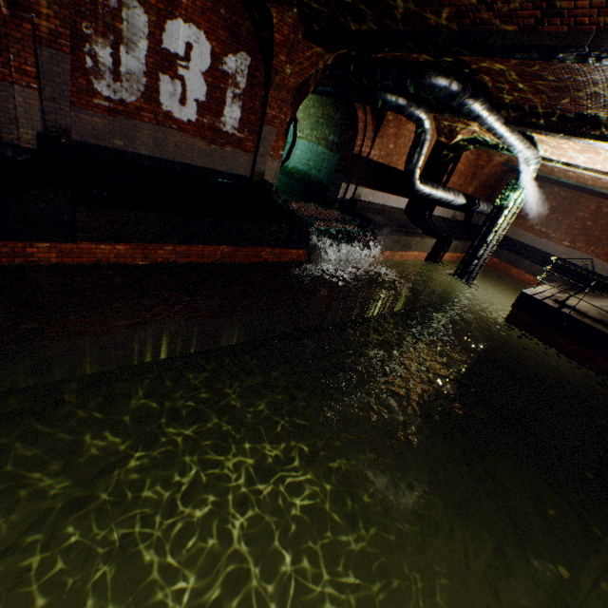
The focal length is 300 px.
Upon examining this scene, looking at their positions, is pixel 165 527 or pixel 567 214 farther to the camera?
pixel 567 214

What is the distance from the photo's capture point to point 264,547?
6.55 m

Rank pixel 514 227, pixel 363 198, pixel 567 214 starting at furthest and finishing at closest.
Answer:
pixel 514 227 > pixel 567 214 > pixel 363 198

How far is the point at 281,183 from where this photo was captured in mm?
15164

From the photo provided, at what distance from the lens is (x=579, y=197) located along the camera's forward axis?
18.5 metres

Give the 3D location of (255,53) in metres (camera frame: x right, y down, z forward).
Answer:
(-1.28, -6.55, 7.96)

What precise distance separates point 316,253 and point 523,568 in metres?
9.81

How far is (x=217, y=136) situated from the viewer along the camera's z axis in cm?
849

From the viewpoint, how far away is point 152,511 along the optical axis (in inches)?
252

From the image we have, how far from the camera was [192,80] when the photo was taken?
7.46m

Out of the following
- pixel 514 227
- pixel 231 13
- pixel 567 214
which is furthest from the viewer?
pixel 514 227

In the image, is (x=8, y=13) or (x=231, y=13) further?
(x=231, y=13)

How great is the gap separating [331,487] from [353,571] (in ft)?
5.66

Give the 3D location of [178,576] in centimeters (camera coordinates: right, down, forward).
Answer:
(-235, 509, 568)

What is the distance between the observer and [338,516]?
24.5ft

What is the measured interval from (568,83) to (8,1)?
10437 millimetres

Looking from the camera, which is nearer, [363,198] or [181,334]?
[181,334]

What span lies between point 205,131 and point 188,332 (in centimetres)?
555

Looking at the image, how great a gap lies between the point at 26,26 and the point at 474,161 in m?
19.5

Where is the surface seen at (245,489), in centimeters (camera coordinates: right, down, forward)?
(-143, 455, 744)

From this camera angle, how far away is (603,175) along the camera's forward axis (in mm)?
10781

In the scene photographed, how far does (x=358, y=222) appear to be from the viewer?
39.8 ft

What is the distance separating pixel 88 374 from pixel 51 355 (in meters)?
1.01
